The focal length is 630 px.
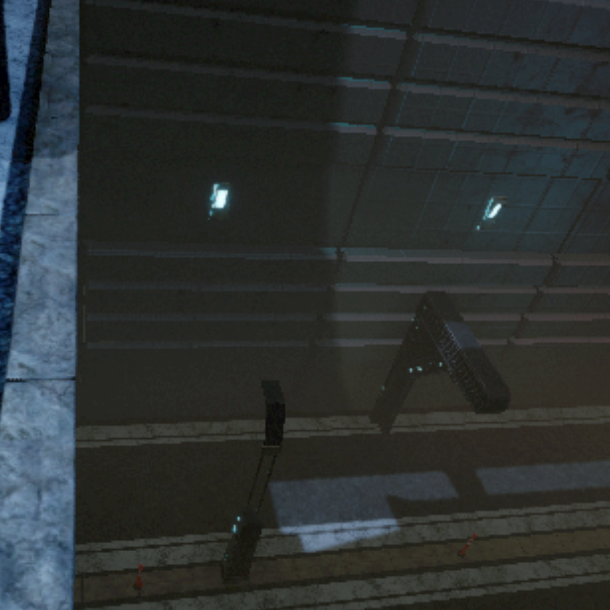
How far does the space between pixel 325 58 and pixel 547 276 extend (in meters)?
9.18

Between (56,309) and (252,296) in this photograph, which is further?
(252,296)

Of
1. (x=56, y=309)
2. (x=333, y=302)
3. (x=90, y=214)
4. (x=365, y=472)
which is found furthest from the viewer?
(x=365, y=472)

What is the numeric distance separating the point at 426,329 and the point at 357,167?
15.9 ft

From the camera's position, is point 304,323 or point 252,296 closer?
point 252,296

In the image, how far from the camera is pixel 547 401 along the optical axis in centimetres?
2192

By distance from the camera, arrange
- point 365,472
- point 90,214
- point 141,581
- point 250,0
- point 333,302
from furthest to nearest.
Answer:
point 365,472
point 333,302
point 141,581
point 90,214
point 250,0

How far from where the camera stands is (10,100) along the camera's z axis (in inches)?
165

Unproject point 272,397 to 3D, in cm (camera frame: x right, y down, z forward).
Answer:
(-65, 171, 1161)

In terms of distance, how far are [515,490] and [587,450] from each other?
11.3 ft

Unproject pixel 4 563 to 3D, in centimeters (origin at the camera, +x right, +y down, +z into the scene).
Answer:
(-96, 82, 190)

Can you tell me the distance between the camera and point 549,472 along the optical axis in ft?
64.5

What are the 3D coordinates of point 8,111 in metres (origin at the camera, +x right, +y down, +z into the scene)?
(-2.04, -1.32, 4.18)

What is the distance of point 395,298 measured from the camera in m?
16.6

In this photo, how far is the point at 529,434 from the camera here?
816 inches

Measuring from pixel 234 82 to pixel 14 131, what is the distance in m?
8.20

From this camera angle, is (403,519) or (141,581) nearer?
(141,581)

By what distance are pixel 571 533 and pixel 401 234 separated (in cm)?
967

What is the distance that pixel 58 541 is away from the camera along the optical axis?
2.00 meters

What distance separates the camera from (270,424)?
37.9 feet

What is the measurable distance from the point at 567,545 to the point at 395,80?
1298 cm

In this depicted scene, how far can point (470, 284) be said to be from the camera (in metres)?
17.0

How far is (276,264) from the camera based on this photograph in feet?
48.7
